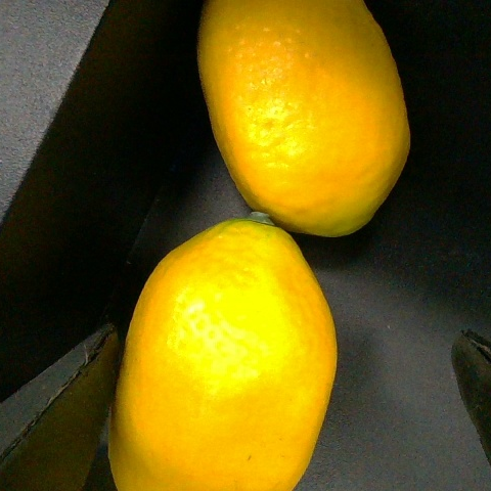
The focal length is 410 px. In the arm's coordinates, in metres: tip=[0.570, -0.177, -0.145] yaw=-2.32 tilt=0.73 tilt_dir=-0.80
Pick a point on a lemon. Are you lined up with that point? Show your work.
Lemon: at (225, 381)
Spot straight below the gripper: (283, 341)
Offset right in the picture ~ -0.014 m
Offset up in the picture ~ -0.009 m
Picture right, in the arm's axes = (cos(yaw), sin(yaw)) = (cos(-2.32), sin(-2.32)) = (-0.681, -0.732)
Picture up, in the arm's axes = (-sin(yaw), cos(yaw)) = (0.732, -0.681)
Move = offset right * picture right + offset up * picture up = -0.014 * (-0.681, -0.732) + (-0.009) * (0.732, -0.681) = (0.003, 0.016) m
Target = tip + move = (0.570, -0.177) + (0.003, 0.016) = (0.573, -0.161) m
Distance to move = sqrt(0.003**2 + 0.016**2) = 0.016 m
Lined up (within 0.02 m)? 0.016 < 0.02, so yes
